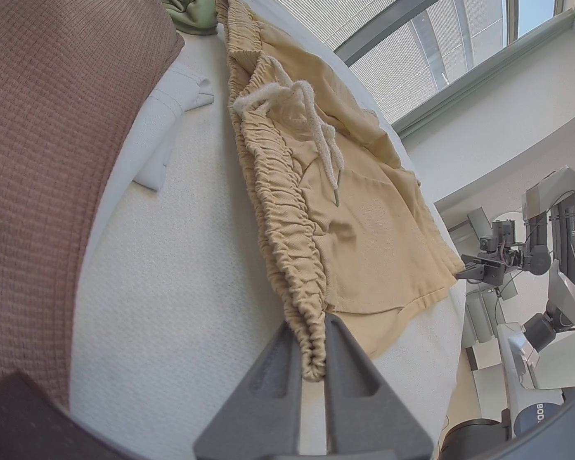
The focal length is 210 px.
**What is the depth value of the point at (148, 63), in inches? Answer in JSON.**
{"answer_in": 2.8}

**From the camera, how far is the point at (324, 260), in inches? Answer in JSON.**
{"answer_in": 3.9}

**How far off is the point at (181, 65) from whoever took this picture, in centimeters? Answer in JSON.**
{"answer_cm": 10.3}

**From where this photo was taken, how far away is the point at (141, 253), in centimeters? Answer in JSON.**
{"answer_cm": 6.9}

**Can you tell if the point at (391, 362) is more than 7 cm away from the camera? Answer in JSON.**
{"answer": true}

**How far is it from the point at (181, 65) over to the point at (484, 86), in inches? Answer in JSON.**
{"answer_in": 96.0}

